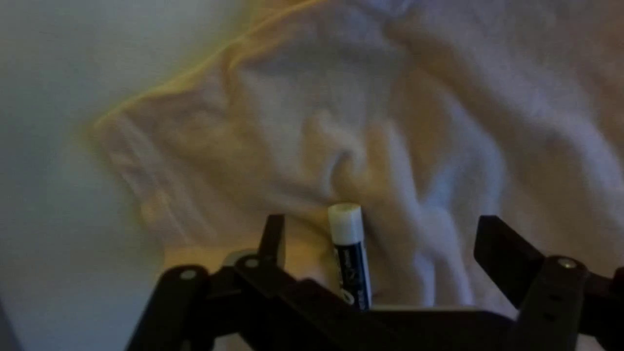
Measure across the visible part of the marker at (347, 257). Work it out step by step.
Physical size ≈ 1.8 cm
Edges: (337, 259), (366, 255)
Size in pixels = √((366 - 337)² + (259 - 255)²) = 29 px
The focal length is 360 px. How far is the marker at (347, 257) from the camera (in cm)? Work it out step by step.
Distance = focal length · physical size / size in pixels = 360 · 1.8 / 29 = 22.3 cm
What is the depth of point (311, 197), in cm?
21.5
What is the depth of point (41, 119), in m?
0.243
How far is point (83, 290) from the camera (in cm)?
27.9
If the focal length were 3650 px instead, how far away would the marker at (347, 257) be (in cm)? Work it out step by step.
Distance = focal length · physical size / size in pixels = 3650 · 1.8 / 29 = 226.6 cm
